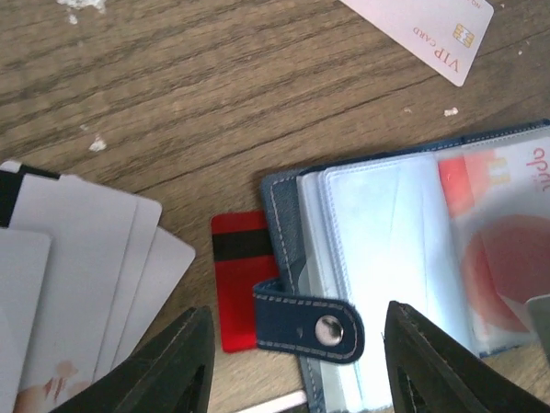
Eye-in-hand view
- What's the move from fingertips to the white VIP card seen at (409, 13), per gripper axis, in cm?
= 5.4 right, then 7.9 up, then 12.6 forward
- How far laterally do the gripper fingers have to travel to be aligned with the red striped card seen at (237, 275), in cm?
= 2.4 left
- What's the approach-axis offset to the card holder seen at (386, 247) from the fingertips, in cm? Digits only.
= 5.1
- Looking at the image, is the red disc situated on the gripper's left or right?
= right
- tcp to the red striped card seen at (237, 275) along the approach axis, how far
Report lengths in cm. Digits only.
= 4.3
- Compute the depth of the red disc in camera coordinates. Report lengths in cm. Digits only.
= 16.1
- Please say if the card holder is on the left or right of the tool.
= right
